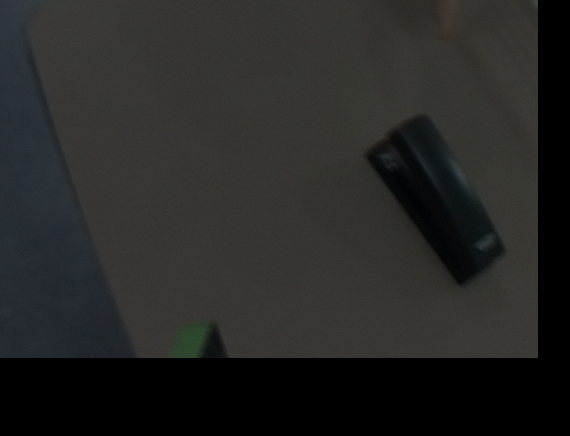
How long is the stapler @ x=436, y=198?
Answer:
11.1 cm.
